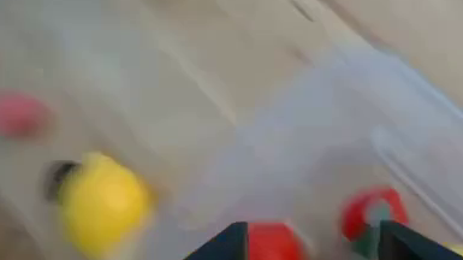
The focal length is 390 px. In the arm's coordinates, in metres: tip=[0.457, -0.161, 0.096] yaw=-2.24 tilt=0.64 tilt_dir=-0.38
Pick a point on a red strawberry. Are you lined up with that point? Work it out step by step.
Red strawberry: pixel (355, 213)
Going straight down, the gripper lands at: (341, 252)
Offset right in the image ≈ 0.008 m
Offset up in the image ≈ 0.017 m
Image right, in the arm's axes = (cos(yaw), sin(yaw)) = (cos(-2.24), sin(-2.24)) = (-0.620, -0.784)
Image up, in the arm's axes = (-sin(yaw), cos(yaw)) = (0.784, -0.620)
Move = offset right × image right + offset up × image up = 0.008 × (-0.620, -0.784) + 0.017 × (0.784, -0.620) = (0.008, -0.017) m
Target = tip + move = (0.457, -0.161) + (0.008, -0.017) = (0.465, -0.178) m
Distance to move = √(0.008² + (-0.017)²) = 0.019 m
Lined up (within 0.02 m)? 0.019 < 0.02, so yes
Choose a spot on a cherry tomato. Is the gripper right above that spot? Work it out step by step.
Cherry tomato: pixel (275, 249)
Going straight down, the gripper lands at: (341, 252)
Offset right in the image ≈ -0.026 m
Offset up in the image ≈ 0.000 m
Image right, in the arm's axes = (cos(yaw), sin(yaw)) = (cos(-2.24), sin(-2.24)) = (-0.620, -0.784)
Image up, in the arm's axes = (-sin(yaw), cos(yaw)) = (0.784, -0.620)
Move = offset right × image right + offset up × image up = -0.026 × (-0.620, -0.784) + 0.000 × (0.784, -0.620) = (0.016, 0.020) m
Target = tip + move = (0.457, -0.161) + (0.016, 0.020) = (0.473, -0.141) m
Distance to move = √(0.016² + 0.020²) = 0.026 m
Lined up (within 0.02 m)? 0.026 ≥ 0.02, so no
